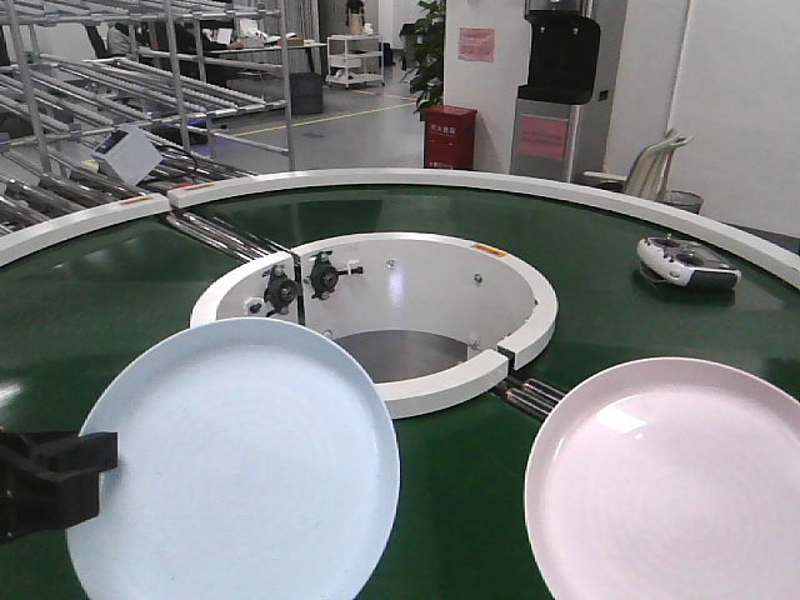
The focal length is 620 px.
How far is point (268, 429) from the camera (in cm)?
37.2
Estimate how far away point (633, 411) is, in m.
0.402
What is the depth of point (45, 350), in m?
0.995
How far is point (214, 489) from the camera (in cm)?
35.9
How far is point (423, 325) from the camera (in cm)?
141.7
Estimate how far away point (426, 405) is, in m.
0.828
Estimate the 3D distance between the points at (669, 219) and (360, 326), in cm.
79.5
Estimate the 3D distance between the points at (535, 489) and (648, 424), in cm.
8.5
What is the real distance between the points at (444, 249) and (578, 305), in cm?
32.1
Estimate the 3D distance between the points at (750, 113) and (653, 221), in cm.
209.5
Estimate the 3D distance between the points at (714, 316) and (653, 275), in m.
0.154
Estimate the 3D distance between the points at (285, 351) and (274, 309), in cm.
85.5
